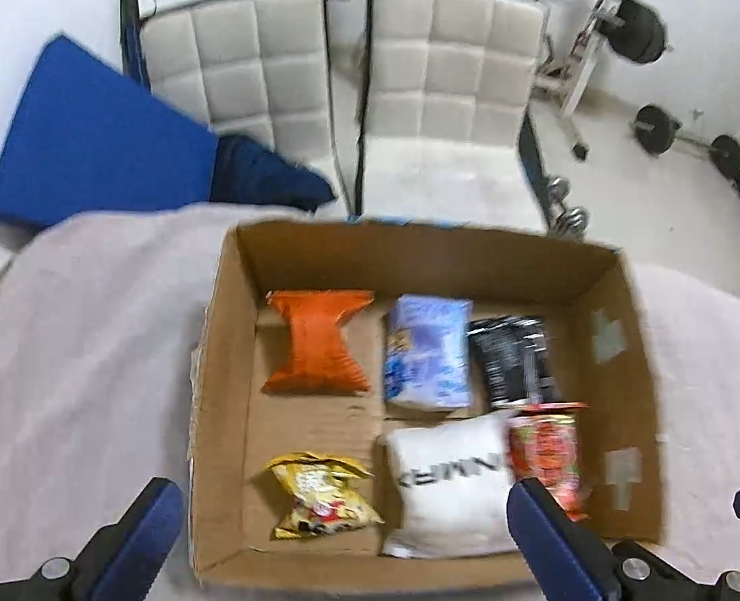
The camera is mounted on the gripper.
Prompt: The point at [691, 411] or the point at [38, 516]: which one is farther away from the camera?
Response: The farther one is the point at [691, 411].

Prompt: What is the direct line distance between the point at [281, 242] and the point at [105, 477]?
Response: I'd say 10.2 in.

Prompt: dist the point at [469, 408] to the point at [38, 516]?
Response: Just about 16.6 in.

Prompt: How far from the camera would you say the point at [105, 477] is?
Response: About 11.3 in.

Prompt: quick q: the point at [281, 242] under 9 in from the cam?
Response: no

Prompt: Would the point at [469, 408] be more than 8 in from the camera in this shot?
Response: yes

